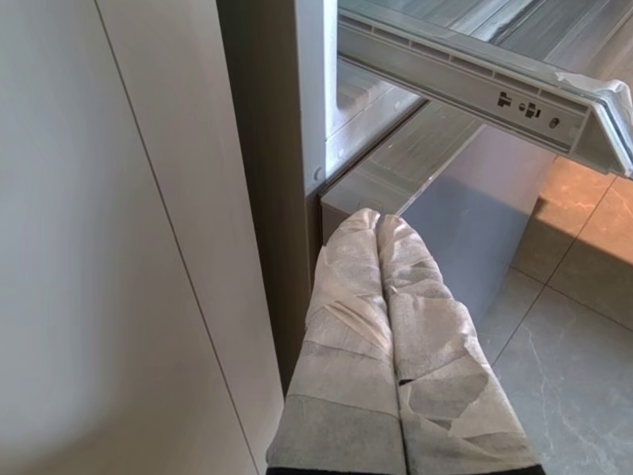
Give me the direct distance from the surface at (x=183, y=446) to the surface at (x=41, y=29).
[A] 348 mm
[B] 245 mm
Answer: A
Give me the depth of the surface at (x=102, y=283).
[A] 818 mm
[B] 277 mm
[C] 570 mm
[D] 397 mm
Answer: B
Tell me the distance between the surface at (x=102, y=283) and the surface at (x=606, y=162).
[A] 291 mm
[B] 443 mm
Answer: A
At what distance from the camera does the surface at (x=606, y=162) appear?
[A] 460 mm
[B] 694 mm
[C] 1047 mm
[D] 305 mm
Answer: D
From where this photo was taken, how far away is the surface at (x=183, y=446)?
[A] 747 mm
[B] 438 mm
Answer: B
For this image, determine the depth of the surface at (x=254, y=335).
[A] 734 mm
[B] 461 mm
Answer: B
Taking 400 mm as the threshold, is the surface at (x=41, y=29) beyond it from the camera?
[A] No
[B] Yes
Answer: A
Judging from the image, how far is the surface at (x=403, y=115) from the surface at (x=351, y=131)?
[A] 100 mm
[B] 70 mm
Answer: B
